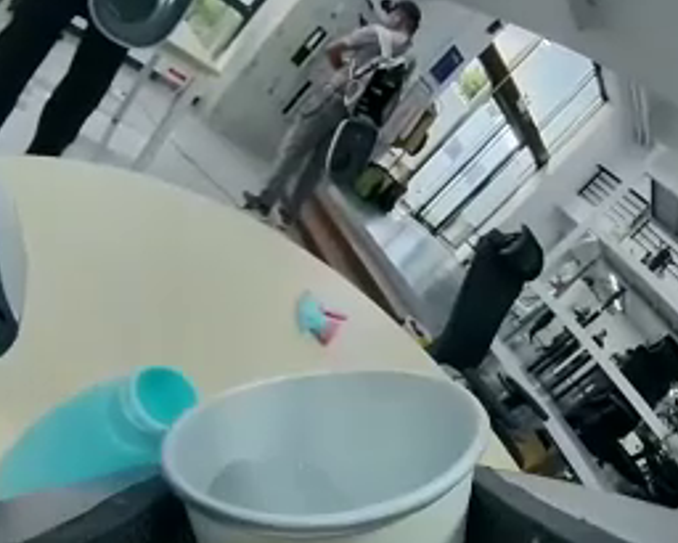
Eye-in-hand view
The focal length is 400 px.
Weighing point (308,321) against point (655,422) for camera distance, the nearer is point (308,321).
The picture puts point (237,30) at a depth of 383.4 cm.
Comparing point (419,3) with point (165,197), the object at greater depth is point (419,3).
From the lens, point (303,388) is about 10.5 cm away.
The 3D distance between point (237,30) and point (308,321) comes to 438.4 cm.
The camera sees point (101,358) at a depth of 24.8 cm.
